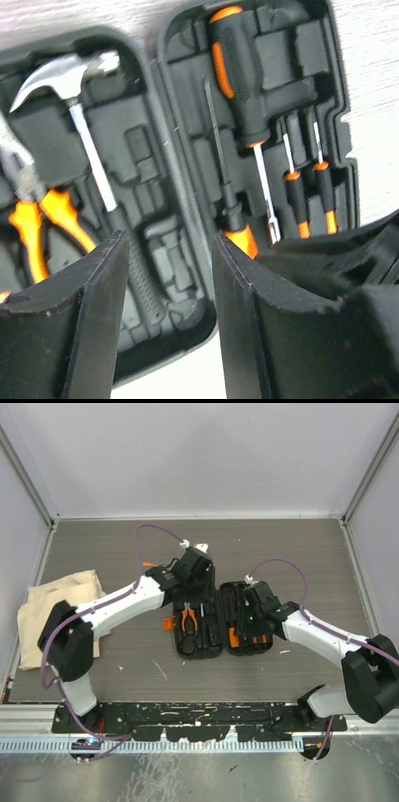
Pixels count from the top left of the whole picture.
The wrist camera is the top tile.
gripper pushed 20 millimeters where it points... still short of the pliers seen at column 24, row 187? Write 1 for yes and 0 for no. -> 1
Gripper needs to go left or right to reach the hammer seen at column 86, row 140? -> Easy: left.
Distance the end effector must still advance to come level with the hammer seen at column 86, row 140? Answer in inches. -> Around 3.4 inches forward.
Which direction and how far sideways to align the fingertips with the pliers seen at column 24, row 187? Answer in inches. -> 3.7 inches to the left, more or less.
